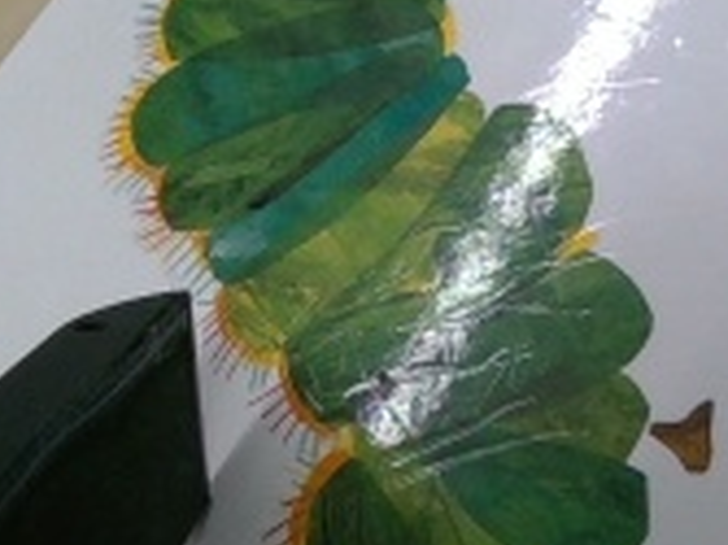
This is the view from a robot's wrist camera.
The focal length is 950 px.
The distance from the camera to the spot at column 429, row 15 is 0.11 metres.
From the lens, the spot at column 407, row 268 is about 0.10 metres away.
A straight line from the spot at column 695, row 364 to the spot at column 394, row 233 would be 0.03 metres long.
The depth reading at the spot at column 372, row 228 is 0.10 metres.
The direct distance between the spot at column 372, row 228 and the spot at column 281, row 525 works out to 0.03 metres.
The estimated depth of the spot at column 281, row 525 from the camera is 0.09 metres.
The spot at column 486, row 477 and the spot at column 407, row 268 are 0.02 metres apart.
